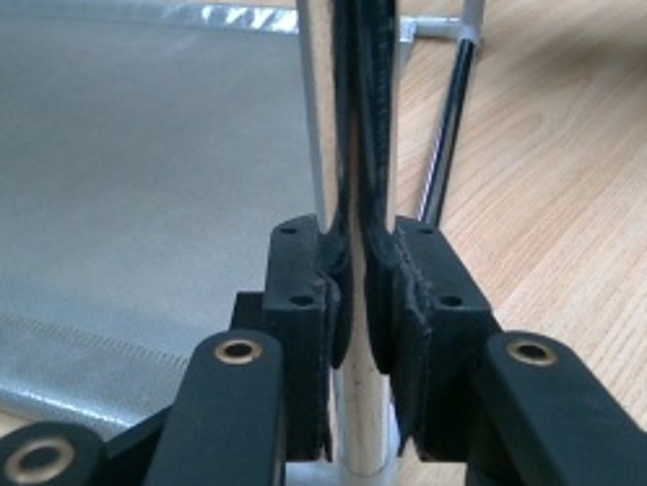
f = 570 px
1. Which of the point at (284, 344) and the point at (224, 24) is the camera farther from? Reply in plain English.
The more distant is the point at (224, 24).
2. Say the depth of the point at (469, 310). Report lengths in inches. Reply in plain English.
Roughly 3.0 inches.
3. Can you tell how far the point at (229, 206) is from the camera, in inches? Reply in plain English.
8.6 inches from the camera.
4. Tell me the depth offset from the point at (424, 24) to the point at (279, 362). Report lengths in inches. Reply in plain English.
-10.0 inches, approximately.
